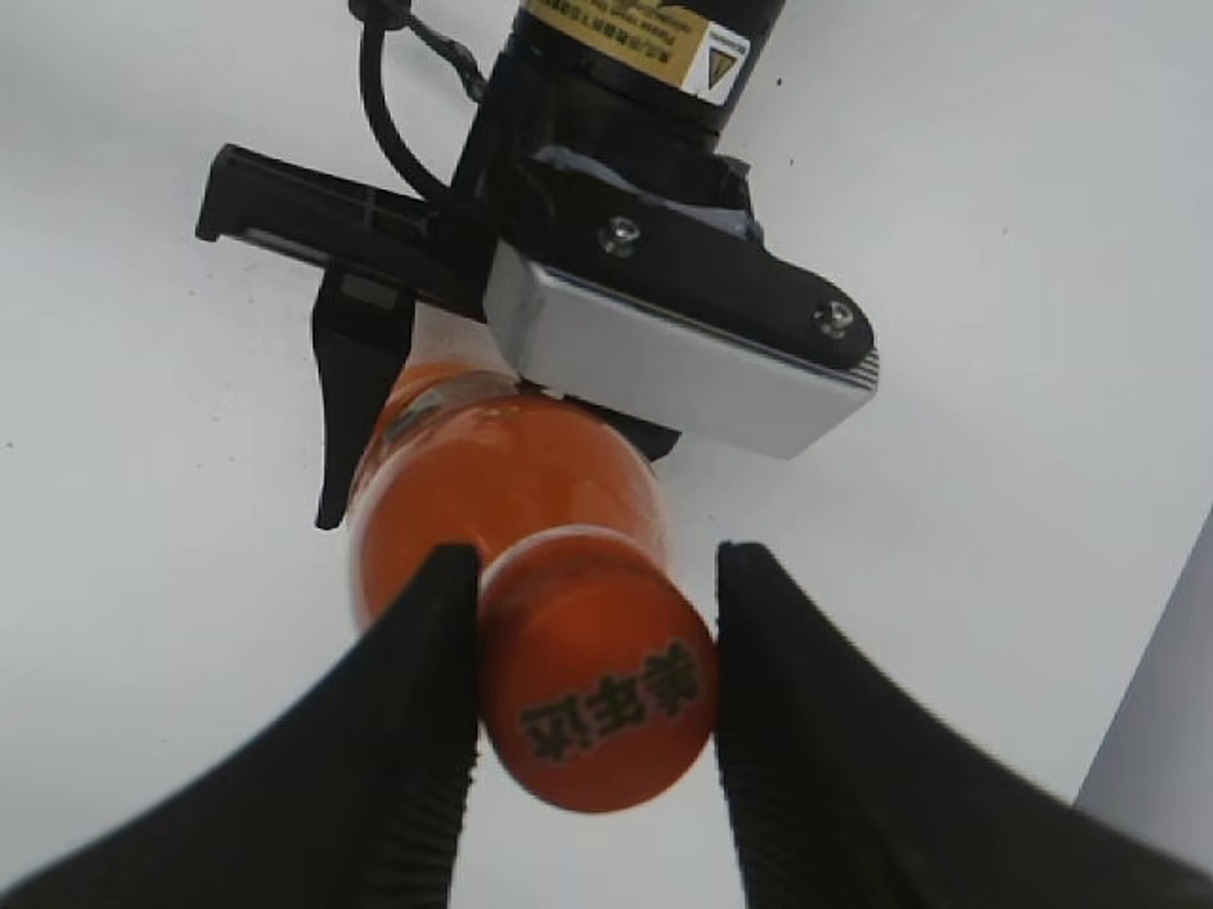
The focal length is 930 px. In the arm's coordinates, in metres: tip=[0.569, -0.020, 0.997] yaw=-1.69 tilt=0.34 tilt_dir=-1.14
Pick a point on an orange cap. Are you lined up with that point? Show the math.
Orange cap: pixel (596, 694)
Spot straight below the gripper: (601, 616)
Offset right in the picture ~ -0.005 m
Offset up in the picture ~ -0.003 m
Picture right, in the arm's axes = (cos(yaw), sin(yaw)) = (cos(-1.69), sin(-1.69)) = (-0.119, -0.993)
Picture up, in the arm's axes = (-sin(yaw), cos(yaw)) = (0.993, -0.119)
Move = offset right * picture right + offset up * picture up = -0.005 * (-0.119, -0.993) + (-0.003) * (0.993, -0.119) = (-0.002, 0.005) m
Target = tip + move = (0.569, -0.020) + (-0.002, 0.005) = (0.567, -0.015) m
Length of the move = sqrt((-0.002)**2 + 0.005**2) = 0.005 m
Lined up (within 0.02 m)? 0.005 < 0.02, so yes
